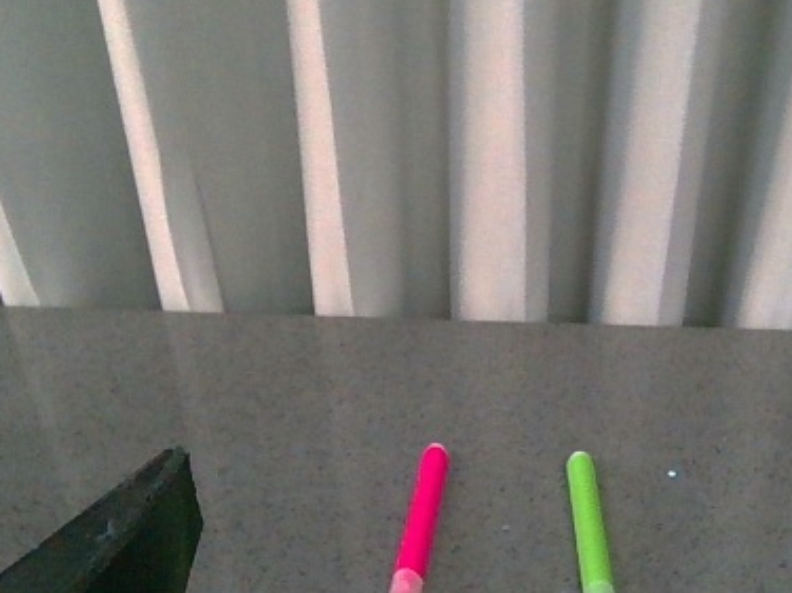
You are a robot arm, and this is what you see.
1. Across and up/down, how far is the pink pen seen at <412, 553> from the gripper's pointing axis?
Left by 33mm and down by 263mm.
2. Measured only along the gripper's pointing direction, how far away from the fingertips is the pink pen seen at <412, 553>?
Approx. 228mm.
